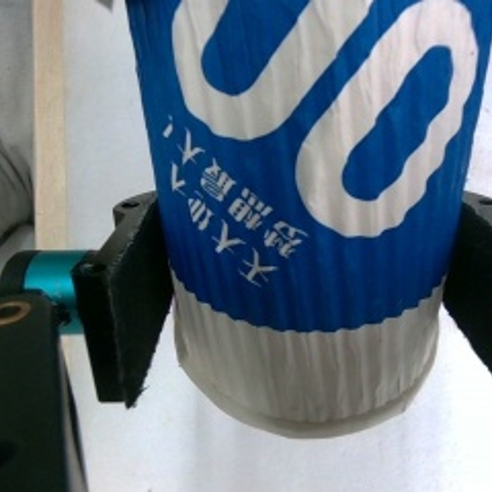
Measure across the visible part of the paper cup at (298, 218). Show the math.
Real size ≈ 5.7 cm
Endpoints: (162, 218), (458, 218)
Size in pixels = 458 - 162 = 296 px
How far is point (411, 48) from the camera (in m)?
0.06
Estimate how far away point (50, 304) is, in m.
0.07
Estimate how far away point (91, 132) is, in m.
0.19
